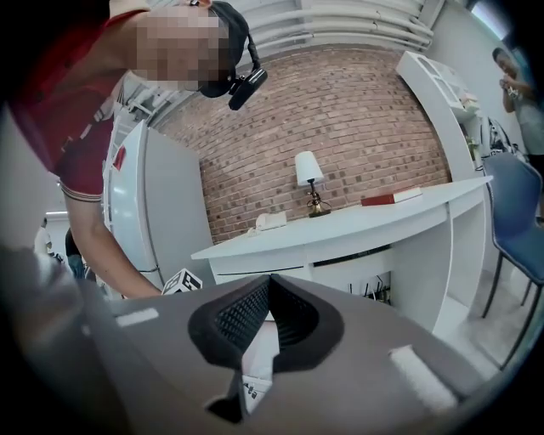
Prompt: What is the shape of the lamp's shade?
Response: The lampshade is roughly cylindrical, narrowing slightly toward the top.

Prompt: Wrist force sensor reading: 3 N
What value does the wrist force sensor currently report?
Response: 3 N

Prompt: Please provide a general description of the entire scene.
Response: The wide-angle view shows an indoor room with a brick-patterned wall and a white desk holding a lamp and a few other items. A person in a red top leans in from the left, and a blue chair stands at the right with another person behind it. A dark gripper occupies the foreground, with a white object visible between its jaws.

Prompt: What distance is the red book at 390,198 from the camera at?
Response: About 36.9 centimeters from the camera.

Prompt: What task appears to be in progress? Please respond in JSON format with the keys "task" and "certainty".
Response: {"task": "handling a white object with the gripper", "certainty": "low"}

